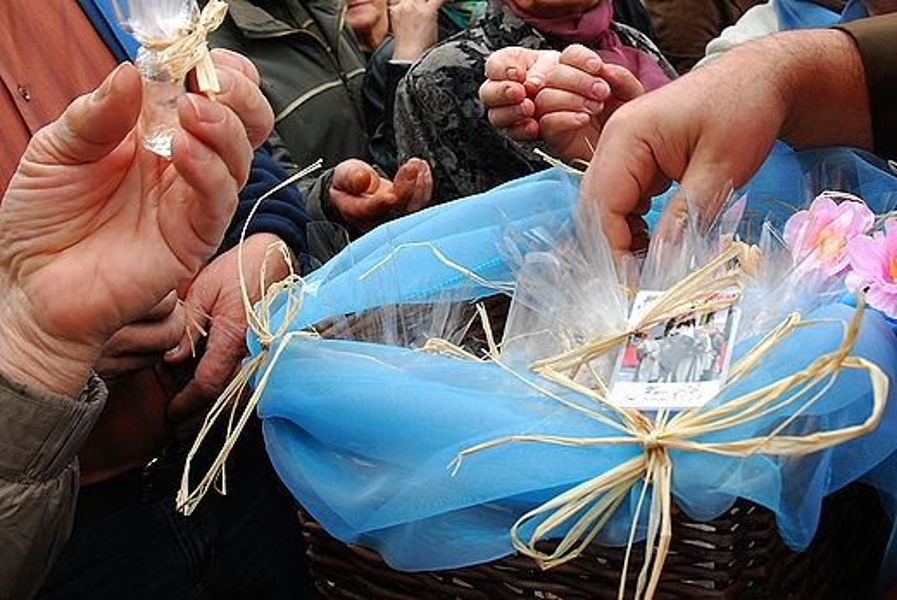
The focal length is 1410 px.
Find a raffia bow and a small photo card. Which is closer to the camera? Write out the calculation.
Raffia bow: pixel (250, 366), depth ≈ 96.9 cm
Small photo card: pixel (677, 354), depth ≈ 86.9 cm
Compare the depths: 86.9 < 96.9
Closer: small photo card
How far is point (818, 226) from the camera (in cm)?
97.6
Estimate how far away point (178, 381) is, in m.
1.226
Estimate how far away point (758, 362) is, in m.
0.829
